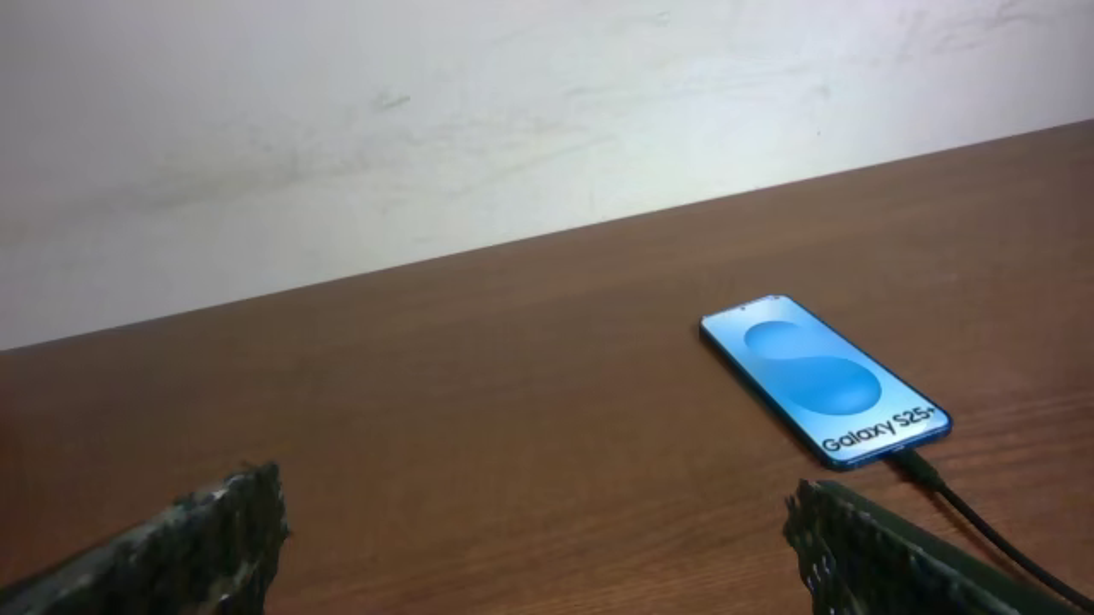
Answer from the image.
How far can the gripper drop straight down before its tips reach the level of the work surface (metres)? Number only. 0.174
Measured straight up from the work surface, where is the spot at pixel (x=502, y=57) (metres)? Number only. 0.193
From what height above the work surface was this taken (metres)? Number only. 0.250
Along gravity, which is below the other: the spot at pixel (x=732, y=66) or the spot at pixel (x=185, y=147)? spot at pixel (x=732, y=66)
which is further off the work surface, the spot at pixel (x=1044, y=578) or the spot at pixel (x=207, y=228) spot at pixel (x=207, y=228)
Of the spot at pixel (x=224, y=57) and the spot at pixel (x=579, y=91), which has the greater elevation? spot at pixel (x=224, y=57)
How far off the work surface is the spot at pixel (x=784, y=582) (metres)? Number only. 0.000
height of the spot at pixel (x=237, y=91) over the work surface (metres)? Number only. 0.212
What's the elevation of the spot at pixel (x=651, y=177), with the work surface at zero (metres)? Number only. 0.041
